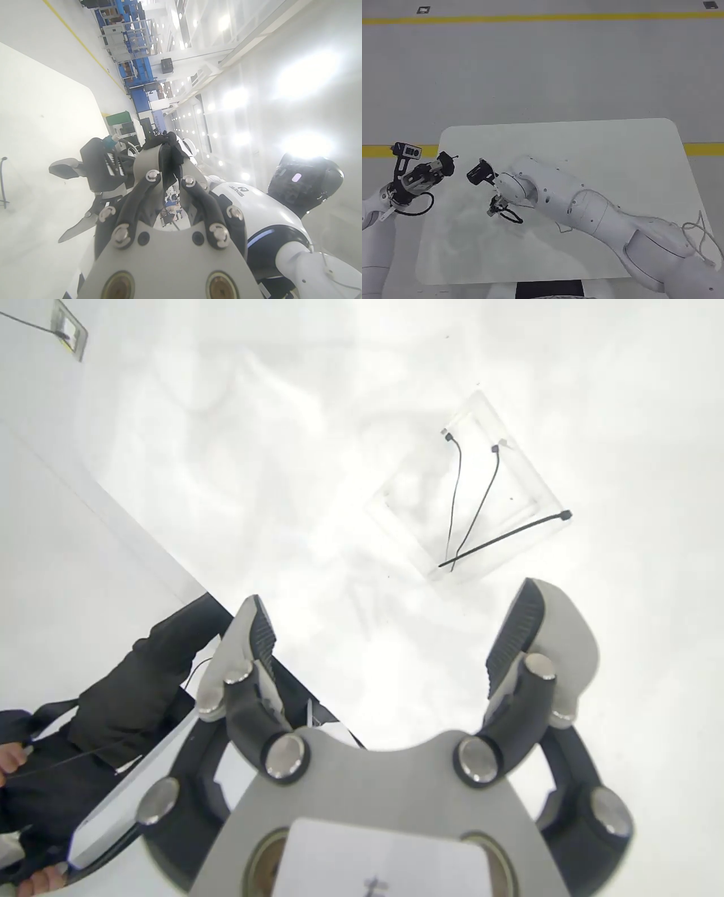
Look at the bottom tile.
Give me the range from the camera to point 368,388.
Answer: 0.179 m from the camera.
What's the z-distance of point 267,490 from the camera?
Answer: That's 0.226 m.
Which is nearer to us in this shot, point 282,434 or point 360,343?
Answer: Point 360,343, it seems.
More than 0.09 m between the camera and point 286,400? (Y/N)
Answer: Y
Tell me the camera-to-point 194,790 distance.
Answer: Somewhere near 0.063 m.
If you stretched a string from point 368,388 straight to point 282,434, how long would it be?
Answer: approx 0.077 m
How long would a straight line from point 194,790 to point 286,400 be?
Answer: approx 0.231 m
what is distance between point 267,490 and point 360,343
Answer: Just about 0.132 m.
